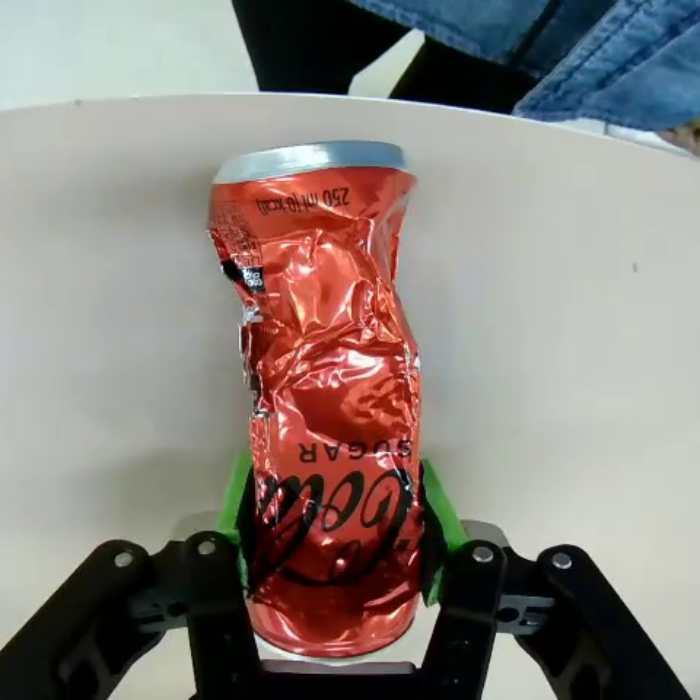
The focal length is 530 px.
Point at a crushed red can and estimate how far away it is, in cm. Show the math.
Pixel: (304, 218)
Opposite edges: (254, 400), (418, 397)
Apparent span = √((418 − 254)² + (400 − 397)²) = 164 px
Real span ≈ 3.8 cm
Depth = focal length × real span ÷ apparent span = 530 × 3.8 ÷ 164 = 12.3 cm
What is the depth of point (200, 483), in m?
0.157
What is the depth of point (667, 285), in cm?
15.5
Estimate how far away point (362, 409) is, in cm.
11.6
